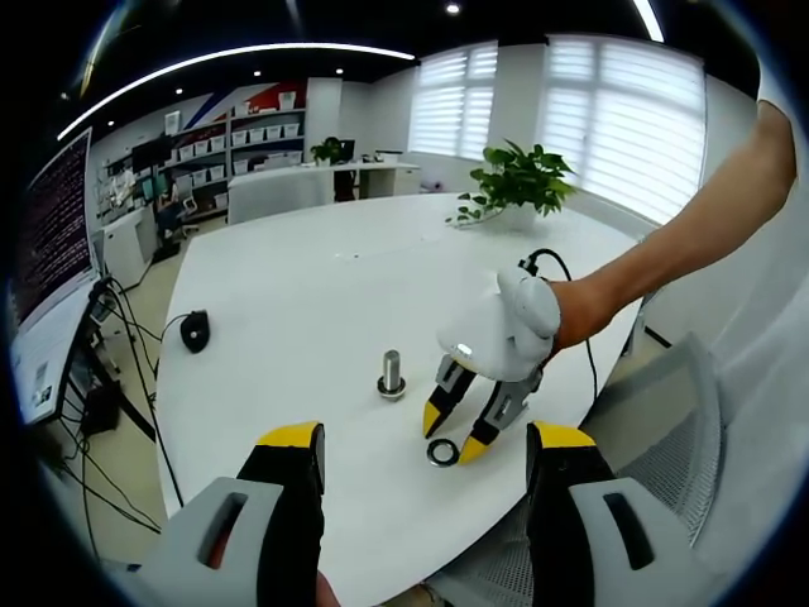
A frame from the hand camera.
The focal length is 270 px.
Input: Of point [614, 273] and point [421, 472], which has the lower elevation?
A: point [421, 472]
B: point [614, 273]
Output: A
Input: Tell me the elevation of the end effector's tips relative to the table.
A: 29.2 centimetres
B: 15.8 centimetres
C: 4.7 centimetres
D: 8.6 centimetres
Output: B
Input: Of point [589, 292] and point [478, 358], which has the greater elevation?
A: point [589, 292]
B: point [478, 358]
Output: A
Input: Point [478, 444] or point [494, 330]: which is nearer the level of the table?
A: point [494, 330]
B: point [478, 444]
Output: B
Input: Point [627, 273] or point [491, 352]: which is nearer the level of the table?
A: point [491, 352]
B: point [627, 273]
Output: A
